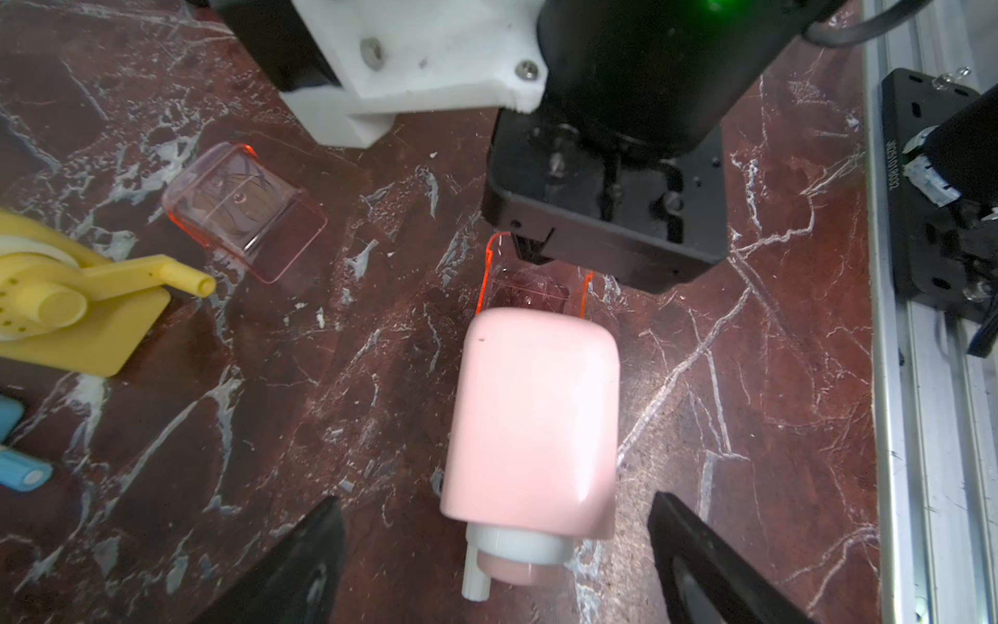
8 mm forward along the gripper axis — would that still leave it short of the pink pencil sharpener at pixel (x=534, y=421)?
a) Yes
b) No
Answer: a
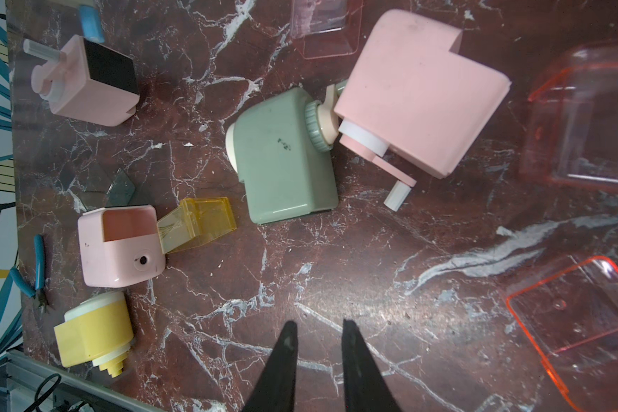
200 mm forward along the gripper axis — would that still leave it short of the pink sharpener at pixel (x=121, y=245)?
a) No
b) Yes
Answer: a
